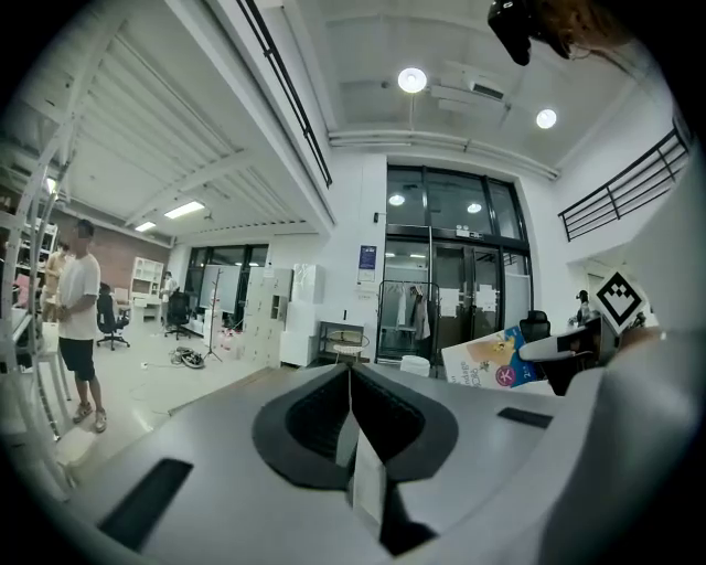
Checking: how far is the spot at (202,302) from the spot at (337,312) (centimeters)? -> The 3D distance between the spot at (202,302) and the spot at (337,312) comes to 389.2 cm.
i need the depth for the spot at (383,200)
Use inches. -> Seen from the camera, the spot at (383,200) lies at a depth of 120.6 in.
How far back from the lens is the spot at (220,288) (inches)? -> Along the camera's viewing axis, the spot at (220,288) is 142.4 in out.
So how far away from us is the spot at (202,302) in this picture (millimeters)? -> From the viewpoint of this photo, the spot at (202,302) is 3718 mm away.
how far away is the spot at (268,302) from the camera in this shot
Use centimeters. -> Looking through the camera, the spot at (268,302) is about 264.3 cm away.
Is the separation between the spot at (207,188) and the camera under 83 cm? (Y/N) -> N
